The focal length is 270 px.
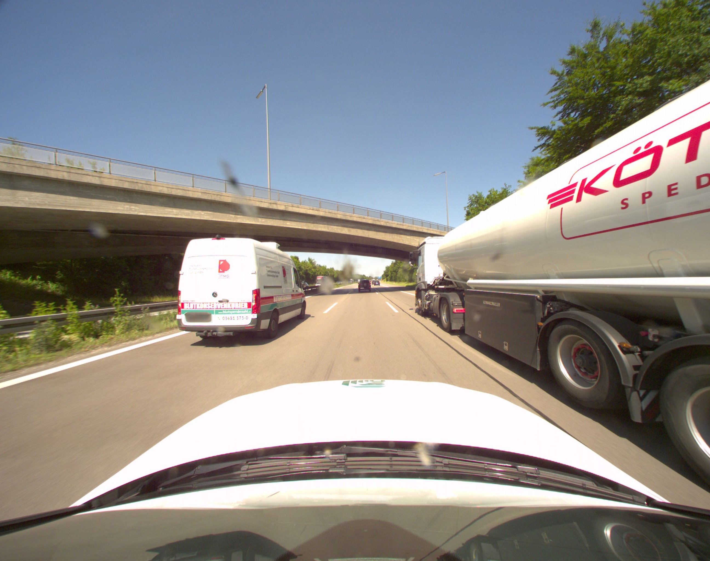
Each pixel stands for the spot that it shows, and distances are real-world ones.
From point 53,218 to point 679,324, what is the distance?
82.8 ft

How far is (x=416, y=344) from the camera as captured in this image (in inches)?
247

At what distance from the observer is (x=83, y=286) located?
28910 mm

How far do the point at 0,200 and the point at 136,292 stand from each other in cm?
2486

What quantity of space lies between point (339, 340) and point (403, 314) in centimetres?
565

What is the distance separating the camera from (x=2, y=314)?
6.15 metres

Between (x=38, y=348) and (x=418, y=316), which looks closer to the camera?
(x=38, y=348)

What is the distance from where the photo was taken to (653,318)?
8.87ft

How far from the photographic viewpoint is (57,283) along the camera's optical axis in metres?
28.1

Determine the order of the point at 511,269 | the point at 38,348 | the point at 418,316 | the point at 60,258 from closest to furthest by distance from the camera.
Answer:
the point at 511,269 → the point at 38,348 → the point at 418,316 → the point at 60,258

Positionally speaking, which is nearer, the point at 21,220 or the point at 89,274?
the point at 21,220

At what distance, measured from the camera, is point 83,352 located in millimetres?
5937

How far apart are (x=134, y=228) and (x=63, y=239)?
286 inches

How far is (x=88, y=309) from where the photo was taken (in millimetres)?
7659

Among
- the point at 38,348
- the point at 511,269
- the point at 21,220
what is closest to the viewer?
the point at 511,269

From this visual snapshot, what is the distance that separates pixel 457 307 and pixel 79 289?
3949 cm

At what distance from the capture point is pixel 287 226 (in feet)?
76.0

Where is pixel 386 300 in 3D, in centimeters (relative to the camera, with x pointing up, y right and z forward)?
(-159, 204, 2025)

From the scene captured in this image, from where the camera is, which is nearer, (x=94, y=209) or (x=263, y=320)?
(x=263, y=320)

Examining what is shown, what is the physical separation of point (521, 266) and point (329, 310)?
35.1 ft

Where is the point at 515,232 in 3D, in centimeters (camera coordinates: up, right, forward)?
(76, 258, 443)

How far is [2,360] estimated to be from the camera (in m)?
5.05

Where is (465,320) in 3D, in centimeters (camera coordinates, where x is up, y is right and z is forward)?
(-97, 247, 624)
